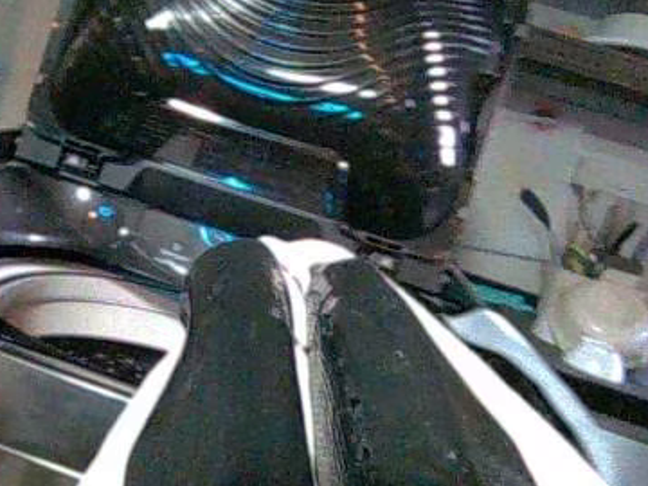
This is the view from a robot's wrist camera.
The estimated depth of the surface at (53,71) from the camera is 704 mm.
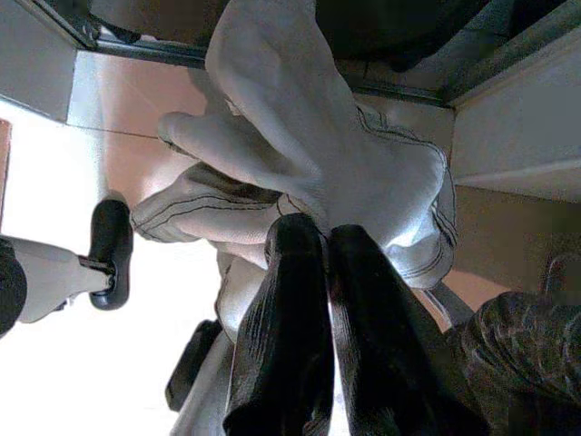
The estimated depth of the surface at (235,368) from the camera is 63 mm.
